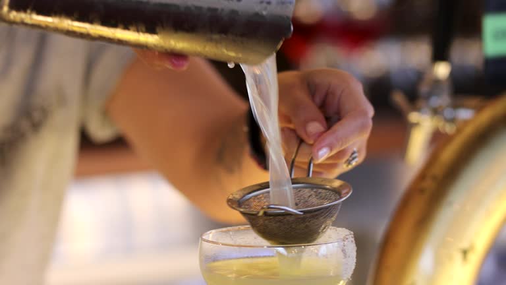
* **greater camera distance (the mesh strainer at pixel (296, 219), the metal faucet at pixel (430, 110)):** metal faucet
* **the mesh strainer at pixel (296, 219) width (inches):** 3.0
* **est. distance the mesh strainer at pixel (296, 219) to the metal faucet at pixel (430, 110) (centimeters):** 25.5
